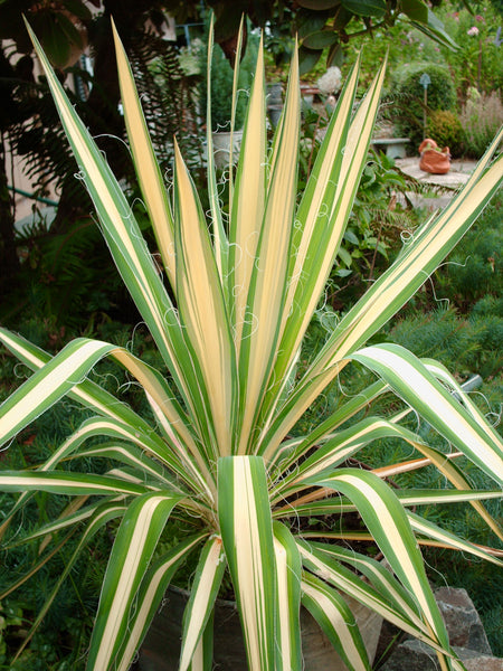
Question: Do you know how wide the yucca leaf @ (122, 235) is? Reply in plain English.
Answer: I'd put it at 1.6 inches.

Question: The plant base — how long is it? Reply in plain English.
Answer: It measures roughly 10.7 inches.

